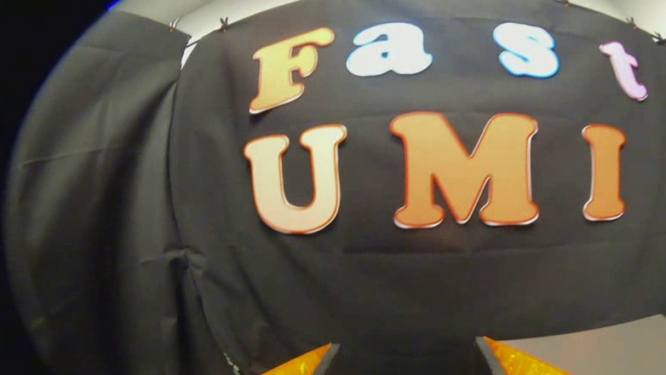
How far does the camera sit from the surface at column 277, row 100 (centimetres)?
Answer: 78.8 centimetres
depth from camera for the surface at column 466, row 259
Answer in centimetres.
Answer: 58.8 centimetres
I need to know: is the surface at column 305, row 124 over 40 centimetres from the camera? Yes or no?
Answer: Yes
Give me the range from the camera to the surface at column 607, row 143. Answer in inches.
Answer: 17.7 inches
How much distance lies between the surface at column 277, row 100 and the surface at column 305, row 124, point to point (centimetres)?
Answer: 14.9 centimetres
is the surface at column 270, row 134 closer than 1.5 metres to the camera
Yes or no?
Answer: Yes
